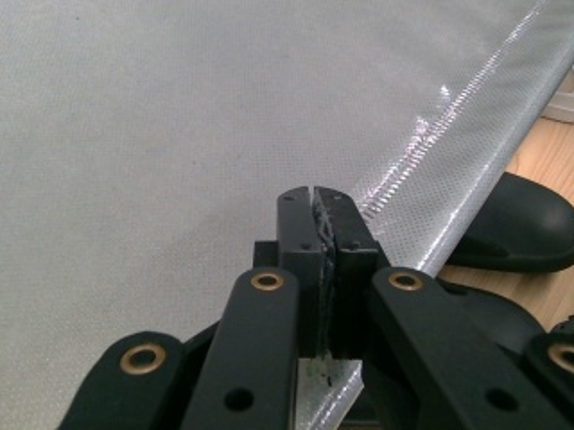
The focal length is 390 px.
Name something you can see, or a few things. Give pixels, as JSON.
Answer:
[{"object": "grey mesh shelf", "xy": [115, 162]}]

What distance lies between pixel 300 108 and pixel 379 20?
58mm

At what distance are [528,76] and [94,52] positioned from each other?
17.7 centimetres

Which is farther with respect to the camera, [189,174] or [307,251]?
[189,174]

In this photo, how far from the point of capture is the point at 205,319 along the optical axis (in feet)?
0.365

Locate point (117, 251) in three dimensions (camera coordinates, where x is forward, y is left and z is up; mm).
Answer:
(133, 59, -13)

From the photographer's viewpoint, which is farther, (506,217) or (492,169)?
(506,217)

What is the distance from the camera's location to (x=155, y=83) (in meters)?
0.163

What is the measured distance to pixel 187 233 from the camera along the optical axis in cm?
13.9

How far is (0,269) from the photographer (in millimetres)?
126

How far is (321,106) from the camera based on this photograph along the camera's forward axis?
0.167 meters

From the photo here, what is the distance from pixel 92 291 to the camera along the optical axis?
127 mm

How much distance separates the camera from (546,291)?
329 millimetres

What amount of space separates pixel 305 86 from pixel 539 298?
28.1cm

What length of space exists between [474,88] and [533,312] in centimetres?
24.0

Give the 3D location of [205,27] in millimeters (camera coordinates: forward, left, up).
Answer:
(175, 37, 85)

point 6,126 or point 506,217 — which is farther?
point 506,217

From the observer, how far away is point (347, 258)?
0.080 m
